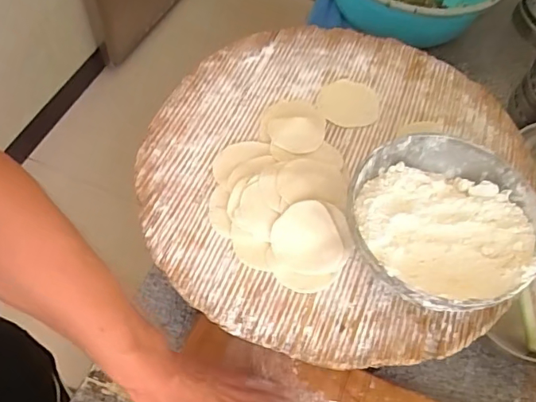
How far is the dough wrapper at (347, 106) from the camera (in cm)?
57.6
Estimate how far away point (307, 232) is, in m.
0.47
